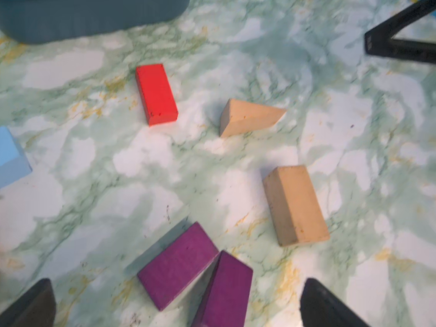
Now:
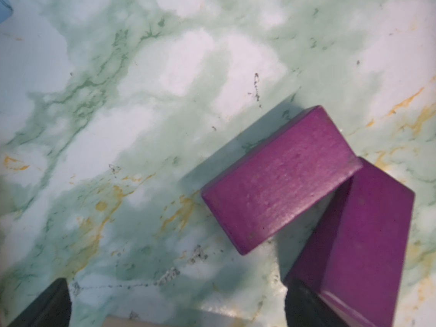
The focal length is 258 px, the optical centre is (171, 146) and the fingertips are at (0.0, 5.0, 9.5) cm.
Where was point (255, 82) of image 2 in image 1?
[167, 210]
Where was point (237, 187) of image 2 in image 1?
[156, 268]
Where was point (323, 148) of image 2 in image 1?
[200, 243]
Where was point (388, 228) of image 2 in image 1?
[238, 288]
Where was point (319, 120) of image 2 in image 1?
[196, 228]
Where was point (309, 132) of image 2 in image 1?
[192, 235]
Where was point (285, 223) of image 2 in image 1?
[183, 288]
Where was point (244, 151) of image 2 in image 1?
[161, 249]
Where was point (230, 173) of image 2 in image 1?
[153, 260]
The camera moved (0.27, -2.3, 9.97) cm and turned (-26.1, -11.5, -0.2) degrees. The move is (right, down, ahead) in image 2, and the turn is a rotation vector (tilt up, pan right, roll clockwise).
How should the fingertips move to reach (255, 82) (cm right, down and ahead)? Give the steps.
Same point in image 1: (167, 210)
Lens distortion: small
With the camera's turn undone = (167, 210) rotated by (26.1, 11.5, 0.2) degrees = (220, 90)
Disparity in x = 220 − 255 = -35 px
Pixels from centre = 220 − 171 = 49 px
Depth = (focal length × move right − pixels from centre × move ahead) ÷ disparity = (258 × 0.27 − 49 × 9.97) ÷ (-35) = (69.66 − 488.53) ÷ (-35) = -418.87 ÷ (-35) = 12.0 cm
Right of the camera ≈ 3.9 cm
Down from the camera ≈ -2.8 cm
Offset = (right, down, depth) − fingertips = (3.9, -2.8, 12.0) − (0.0, 5.0, 9.5) = (3.9, -7.8, 2.5) cm
Is that point where the fingertips would close? no
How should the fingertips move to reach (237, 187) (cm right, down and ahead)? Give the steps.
Same point in image 1: (156, 268)
Lens distortion: small, but non-square pixels can throw off triangulation
Depth by eye ≈ 10.4 cm
Right of the camera ≈ 2.6 cm
Down from the camera ≈ 1.5 cm
Offset = (right, down, depth) − fingertips = (2.6, 1.5, 10.4) − (0.0, 5.0, 9.5) = (2.6, -3.5, 0.9) cm
Is that point where the fingertips would close? no
